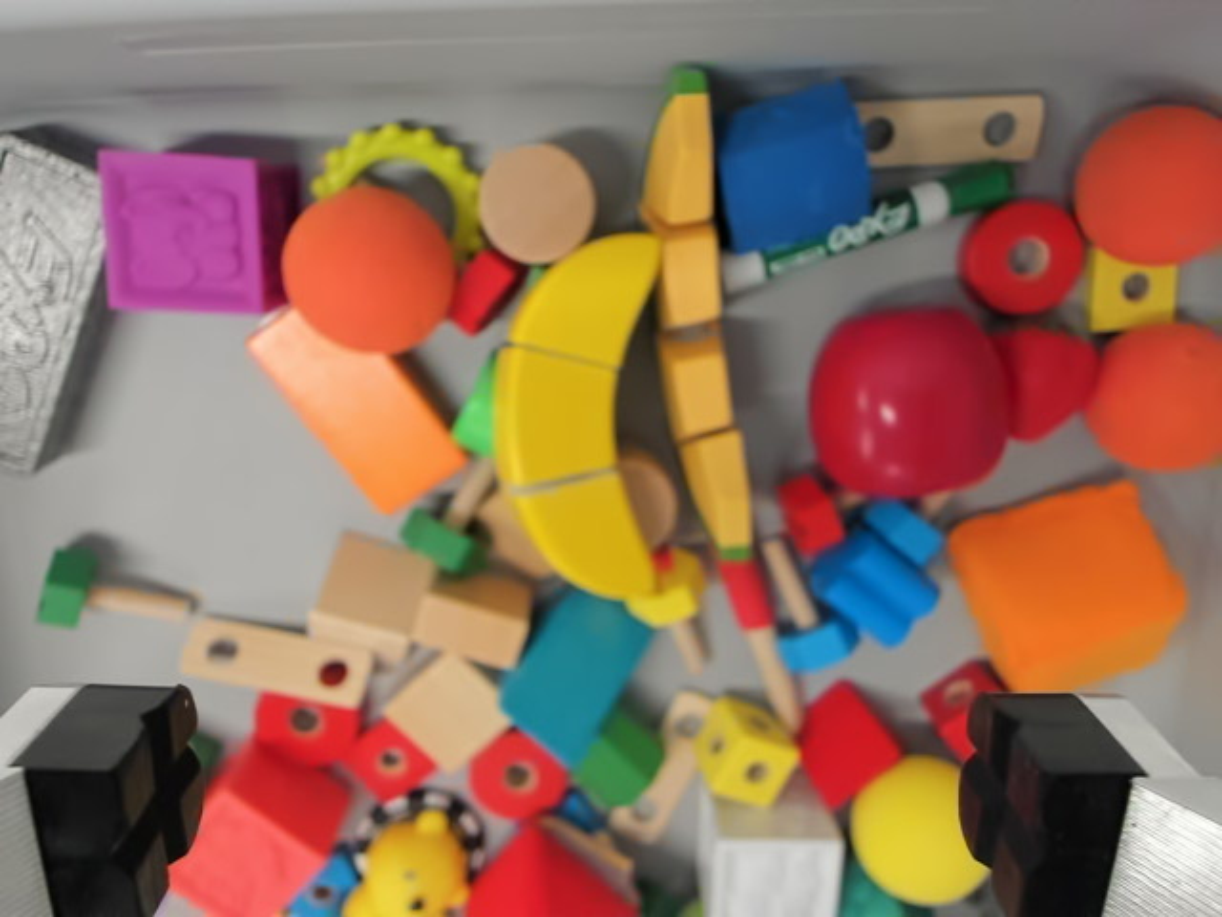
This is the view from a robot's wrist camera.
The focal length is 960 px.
Question: To set a block down between the orange foam cube at <1075, 593> and the white block at <766, 860> in the image, which side of the orange foam cube at <1075, 593> should it go on, right or left?
Answer: Left.

Question: From the camera's view, to catch the green marker at <982, 186> before it topples sideways into the white block at <766, 860>, put the support on its left or right side?
Answer: Left.

Question: If rows were numbered upward starting from the bottom edge, which of the white block at <766, 860> or the orange foam cube at <1075, 593> would be in a lower-numbered row?
Answer: The white block.

